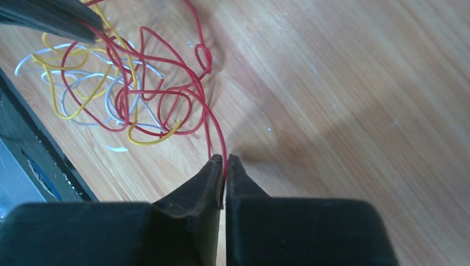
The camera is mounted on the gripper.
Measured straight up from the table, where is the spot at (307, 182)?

Its height is 0.0 inches.

